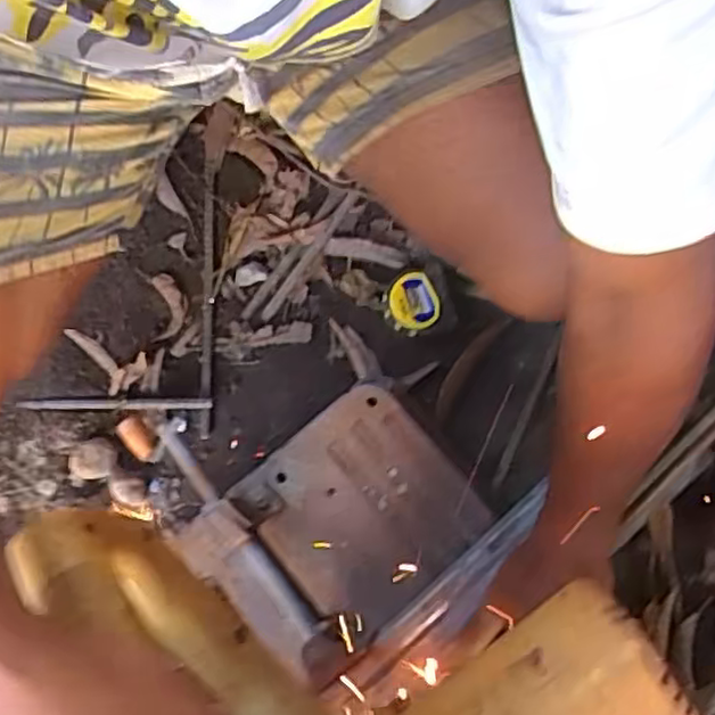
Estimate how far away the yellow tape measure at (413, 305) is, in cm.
78.0
